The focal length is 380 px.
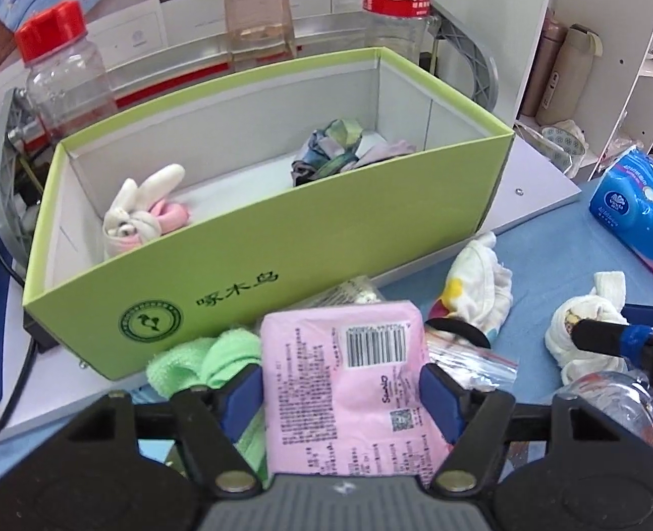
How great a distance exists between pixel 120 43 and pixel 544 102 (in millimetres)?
656

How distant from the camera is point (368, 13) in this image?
28.5cm

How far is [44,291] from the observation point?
0.486 ft

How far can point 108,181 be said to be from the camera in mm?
260

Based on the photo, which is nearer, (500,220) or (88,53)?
(88,53)

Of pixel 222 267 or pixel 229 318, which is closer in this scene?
pixel 222 267

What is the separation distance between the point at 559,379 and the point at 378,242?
0.152 metres

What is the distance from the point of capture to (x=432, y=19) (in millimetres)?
293

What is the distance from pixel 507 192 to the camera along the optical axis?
0.969ft

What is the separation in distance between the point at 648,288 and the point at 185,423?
362 millimetres

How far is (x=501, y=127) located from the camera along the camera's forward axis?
0.646 ft

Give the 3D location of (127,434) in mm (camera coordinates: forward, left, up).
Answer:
(70, 45, -37)

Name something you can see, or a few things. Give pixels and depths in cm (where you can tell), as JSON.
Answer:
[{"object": "pink soft packet", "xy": [351, 389], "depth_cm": 13.4}, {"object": "clear plastic bottle", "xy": [614, 399]}, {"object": "green box", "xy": [286, 247], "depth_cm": 18.5}, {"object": "clear zip bag", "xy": [468, 364]}, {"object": "green towel", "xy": [205, 358], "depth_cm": 17.8}]

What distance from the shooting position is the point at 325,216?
180 millimetres

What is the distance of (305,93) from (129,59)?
19.9 cm

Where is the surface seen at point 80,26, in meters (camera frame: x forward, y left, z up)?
(0.186, 0.180, 0.174)

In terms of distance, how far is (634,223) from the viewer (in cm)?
25.1

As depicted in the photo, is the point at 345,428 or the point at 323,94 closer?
the point at 345,428
